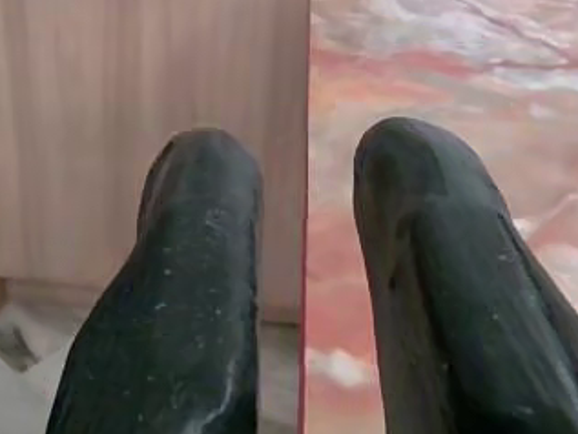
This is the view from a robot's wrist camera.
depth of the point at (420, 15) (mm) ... 623
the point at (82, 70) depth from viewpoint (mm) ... 1026
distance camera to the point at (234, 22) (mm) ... 983
